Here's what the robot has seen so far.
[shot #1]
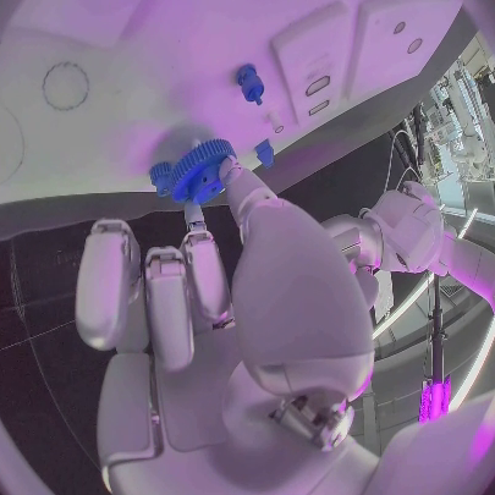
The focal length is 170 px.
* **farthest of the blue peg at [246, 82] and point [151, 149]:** point [151, 149]
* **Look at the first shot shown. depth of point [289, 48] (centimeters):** 6.8
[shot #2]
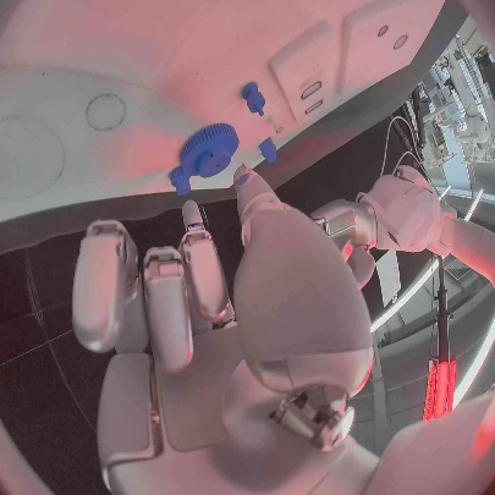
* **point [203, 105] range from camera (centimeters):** 10.2
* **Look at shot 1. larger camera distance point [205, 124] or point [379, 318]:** point [379, 318]
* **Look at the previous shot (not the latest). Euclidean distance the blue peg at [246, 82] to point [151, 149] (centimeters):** 8.5
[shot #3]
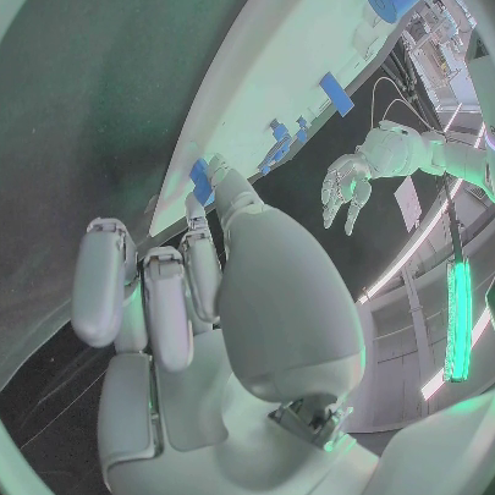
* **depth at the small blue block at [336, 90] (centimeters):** 11.2
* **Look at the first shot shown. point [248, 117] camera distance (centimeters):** 13.3
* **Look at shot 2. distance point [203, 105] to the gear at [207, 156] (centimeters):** 4.1
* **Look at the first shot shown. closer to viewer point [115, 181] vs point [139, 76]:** point [139, 76]
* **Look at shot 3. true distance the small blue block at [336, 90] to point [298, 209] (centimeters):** 90.5
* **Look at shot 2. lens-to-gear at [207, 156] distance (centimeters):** 13.9
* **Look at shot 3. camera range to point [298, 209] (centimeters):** 98.3
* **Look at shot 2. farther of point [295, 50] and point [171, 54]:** point [295, 50]
